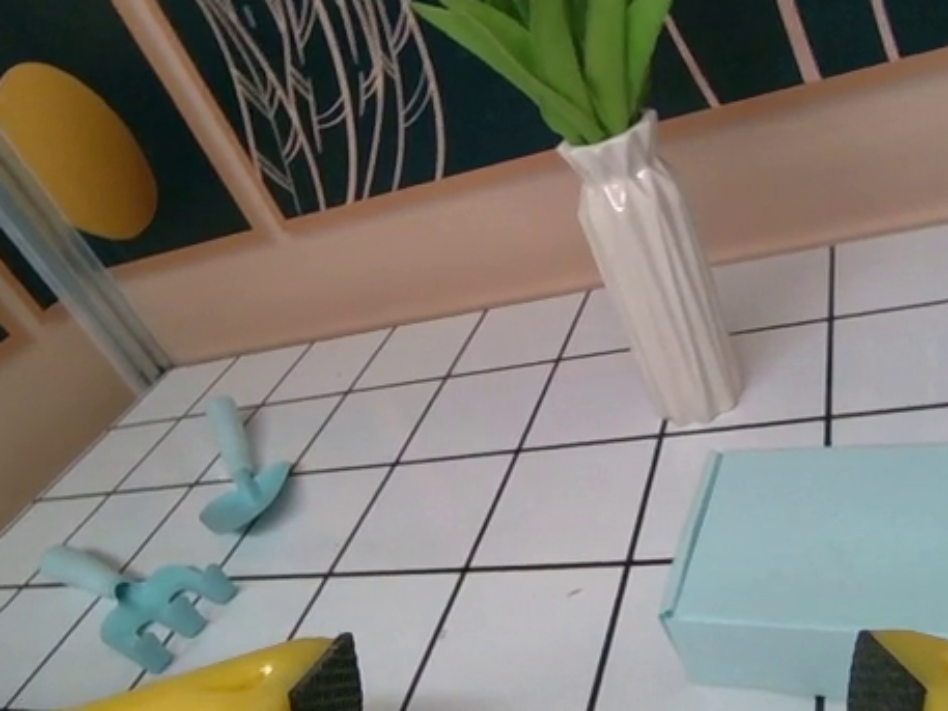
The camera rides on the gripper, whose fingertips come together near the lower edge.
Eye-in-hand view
1. With 9 cm more along my pointing direction, would I still be short of the light blue box at pixel [814, 544]?
A: Yes
B: No
A
2. From the wrist camera, does the light blue box at pixel [814, 544] show up left or right of the gripper?
A: right
B: left
A
